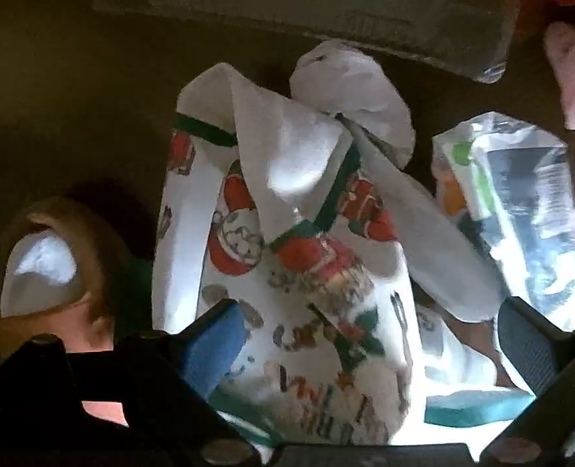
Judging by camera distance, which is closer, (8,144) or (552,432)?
(552,432)

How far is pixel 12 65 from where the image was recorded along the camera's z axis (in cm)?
24.7

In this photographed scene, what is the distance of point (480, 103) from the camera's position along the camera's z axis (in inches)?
7.80

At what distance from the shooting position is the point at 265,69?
0.218 m

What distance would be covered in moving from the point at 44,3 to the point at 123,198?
120mm

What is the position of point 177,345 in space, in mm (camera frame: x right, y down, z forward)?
(-24, 24, 103)

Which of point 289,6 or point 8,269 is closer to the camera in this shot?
point 289,6

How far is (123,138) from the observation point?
0.248m

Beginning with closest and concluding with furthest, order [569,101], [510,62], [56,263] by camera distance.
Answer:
[569,101] < [510,62] < [56,263]

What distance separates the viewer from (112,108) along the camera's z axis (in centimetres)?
24.3

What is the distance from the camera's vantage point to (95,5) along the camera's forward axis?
0.735ft

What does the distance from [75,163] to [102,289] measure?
2.88 inches

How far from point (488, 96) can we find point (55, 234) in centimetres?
22.9

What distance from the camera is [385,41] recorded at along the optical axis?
189mm

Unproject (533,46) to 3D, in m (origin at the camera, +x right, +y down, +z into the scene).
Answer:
(0.105, -0.081, 0.182)

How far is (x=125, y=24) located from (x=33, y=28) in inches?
2.58

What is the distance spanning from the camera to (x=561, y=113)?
0.624ft
